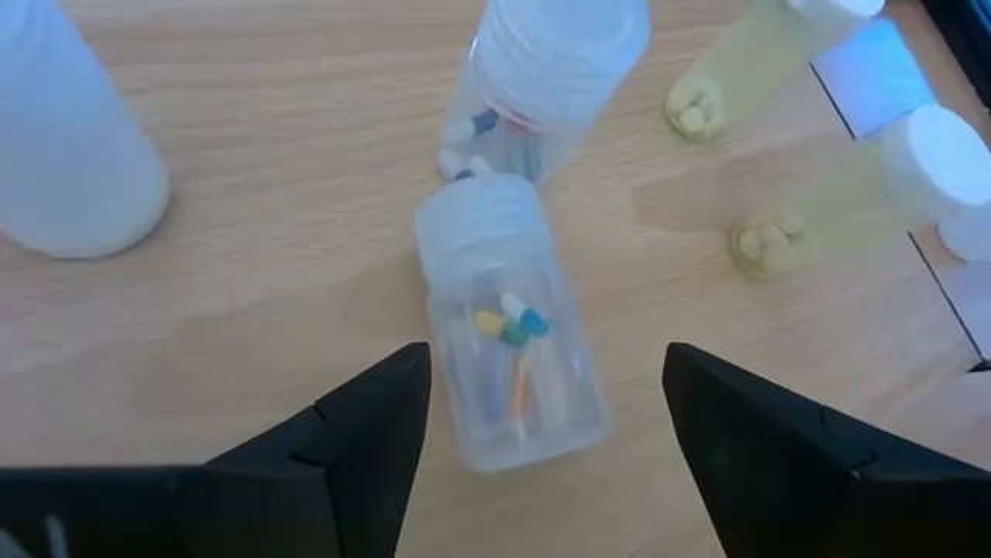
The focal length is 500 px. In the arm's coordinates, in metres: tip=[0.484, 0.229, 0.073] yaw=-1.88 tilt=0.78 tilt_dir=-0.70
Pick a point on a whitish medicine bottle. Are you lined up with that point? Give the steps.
Whitish medicine bottle: pixel (909, 177)
Where the gripper would land if lowered straight down: (505, 388)
Error right in the picture: about 0.077 m
Error up in the picture: about 0.042 m
Picture right, in the arm's axes = (cos(yaw), sin(yaw)) = (cos(-1.88), sin(-1.88)) = (-0.304, -0.953)
Picture up, in the arm's axes = (-sin(yaw), cos(yaw)) = (0.953, -0.304)
Move = error right * picture right + error up * picture up = 0.077 * (-0.304, -0.953) + 0.042 * (0.953, -0.304) = (0.017, -0.086) m
New position = tip + move = (0.484, 0.229) + (0.017, -0.086) = (0.501, 0.143) m
Length of the move = sqrt(0.017^2 + (-0.086)^2) = 0.088 m
Lined up (within 0.02 m)? 0.088 >= 0.02, so no
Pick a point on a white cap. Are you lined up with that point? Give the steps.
White cap: pixel (937, 155)
Where the gripper would land if lowered straight down: (505, 388)
Error right in the picture: about 0.081 m
Error up in the picture: about 0.047 m
Picture right, in the arm's axes = (cos(yaw), sin(yaw)) = (cos(-1.88), sin(-1.88)) = (-0.304, -0.953)
Picture up, in the arm's axes = (-sin(yaw), cos(yaw)) = (0.953, -0.304)
Move = error right * picture right + error up * picture up = 0.081 * (-0.304, -0.953) + 0.047 * (0.953, -0.304) = (0.020, -0.091) m
New position = tip + move = (0.484, 0.229) + (0.020, -0.091) = (0.504, 0.138) m
Length of the move = sqrt(0.020^2 + (-0.091)^2) = 0.093 m
Lined up (within 0.02 m)? 0.093 >= 0.02, so no
